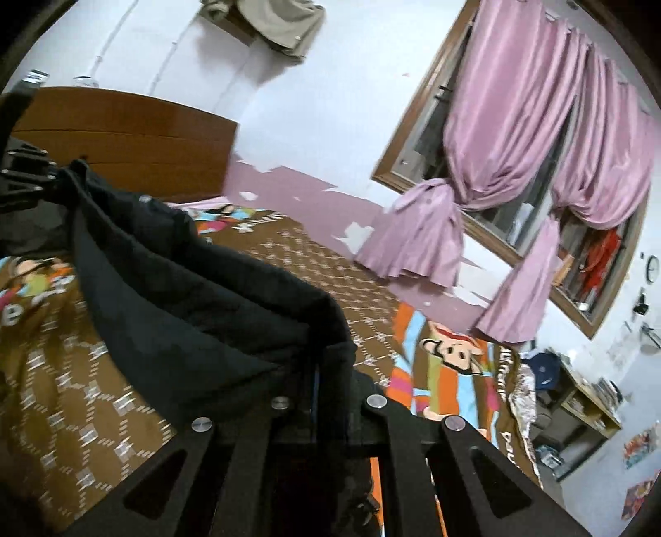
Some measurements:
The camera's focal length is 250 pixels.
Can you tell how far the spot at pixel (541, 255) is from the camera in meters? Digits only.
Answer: 0.95
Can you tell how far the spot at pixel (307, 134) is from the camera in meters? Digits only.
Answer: 1.21
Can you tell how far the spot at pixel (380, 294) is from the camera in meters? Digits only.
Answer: 1.03
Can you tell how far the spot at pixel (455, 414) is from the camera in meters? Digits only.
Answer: 0.66
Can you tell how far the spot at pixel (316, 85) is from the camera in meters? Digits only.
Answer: 1.09
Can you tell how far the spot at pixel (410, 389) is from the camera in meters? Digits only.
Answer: 0.58
